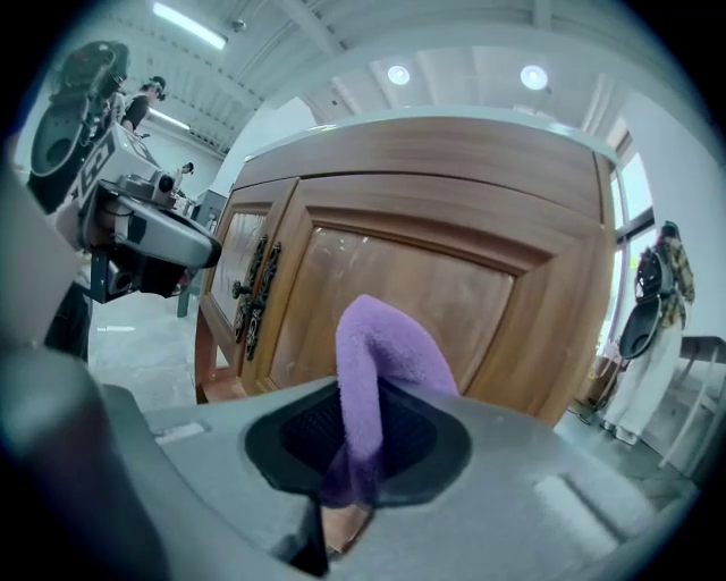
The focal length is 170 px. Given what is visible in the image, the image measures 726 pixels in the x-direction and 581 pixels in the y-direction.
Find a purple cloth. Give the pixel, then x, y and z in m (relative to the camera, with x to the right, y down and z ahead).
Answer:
(380, 363), at (0.009, 0.040, 0.090)

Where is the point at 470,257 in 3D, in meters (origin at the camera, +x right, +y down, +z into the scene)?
(0.064, -0.021, 0.093)

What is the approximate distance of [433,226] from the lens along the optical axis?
102 millimetres

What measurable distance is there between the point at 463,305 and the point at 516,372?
52 mm

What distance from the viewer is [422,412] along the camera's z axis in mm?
63

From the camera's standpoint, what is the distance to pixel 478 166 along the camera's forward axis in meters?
0.090

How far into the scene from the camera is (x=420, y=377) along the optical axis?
0.089 metres

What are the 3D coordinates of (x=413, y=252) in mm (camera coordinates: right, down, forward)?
(33, -26, 112)

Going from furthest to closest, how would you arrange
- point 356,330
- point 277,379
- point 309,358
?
point 277,379 → point 309,358 → point 356,330

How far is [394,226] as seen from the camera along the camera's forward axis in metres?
0.117

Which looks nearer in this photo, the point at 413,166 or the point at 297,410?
the point at 297,410

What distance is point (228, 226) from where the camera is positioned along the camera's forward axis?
11.57 inches

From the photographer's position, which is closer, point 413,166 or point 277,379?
point 413,166

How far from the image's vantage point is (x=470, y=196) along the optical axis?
0.092 metres

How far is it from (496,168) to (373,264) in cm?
11.2

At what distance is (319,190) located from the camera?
6.12 inches

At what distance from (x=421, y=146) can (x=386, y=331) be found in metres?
0.144

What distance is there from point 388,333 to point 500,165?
135mm
